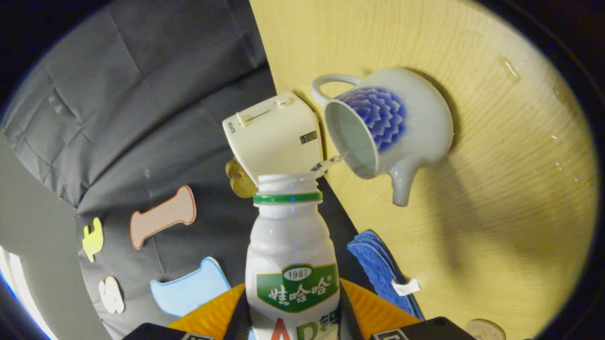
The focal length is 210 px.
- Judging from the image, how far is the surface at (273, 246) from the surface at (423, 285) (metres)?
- They're about 0.308 metres apart.
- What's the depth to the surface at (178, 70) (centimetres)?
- I'd estimate 43.0 centimetres.
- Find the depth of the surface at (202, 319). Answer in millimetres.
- Its depth is about 69 millimetres.
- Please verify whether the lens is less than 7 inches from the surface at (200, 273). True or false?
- False
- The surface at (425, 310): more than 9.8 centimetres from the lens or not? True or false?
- True
